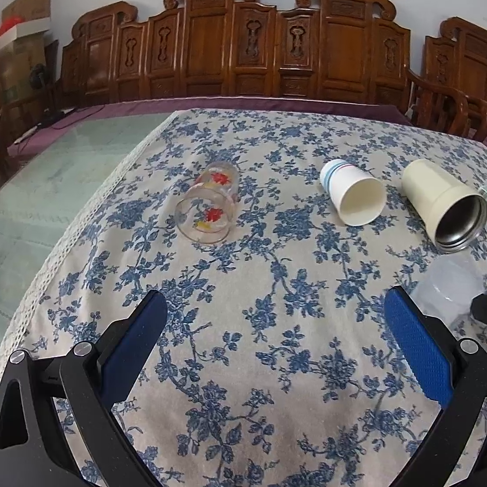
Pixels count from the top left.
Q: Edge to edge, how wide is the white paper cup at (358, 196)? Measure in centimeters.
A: 6.1
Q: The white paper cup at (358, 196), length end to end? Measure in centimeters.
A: 9.7
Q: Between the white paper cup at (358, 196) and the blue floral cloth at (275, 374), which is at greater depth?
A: white paper cup
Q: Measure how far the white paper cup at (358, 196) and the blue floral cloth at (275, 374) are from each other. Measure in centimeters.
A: 23.0
